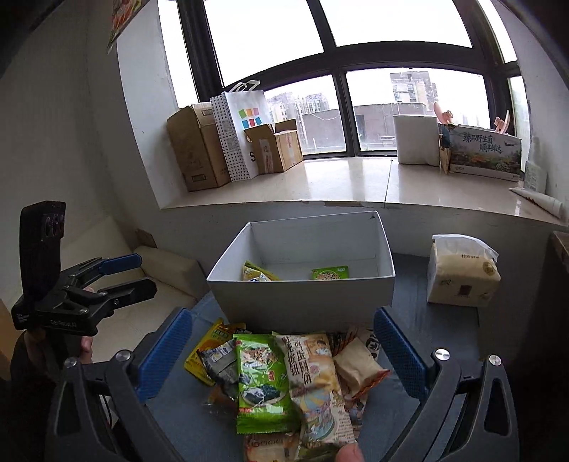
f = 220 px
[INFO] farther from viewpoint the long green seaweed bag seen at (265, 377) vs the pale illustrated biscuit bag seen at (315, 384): the long green seaweed bag
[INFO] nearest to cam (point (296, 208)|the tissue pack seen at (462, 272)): the tissue pack seen at (462, 272)
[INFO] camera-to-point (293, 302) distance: 12.5 in
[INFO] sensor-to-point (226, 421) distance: 9.3 in
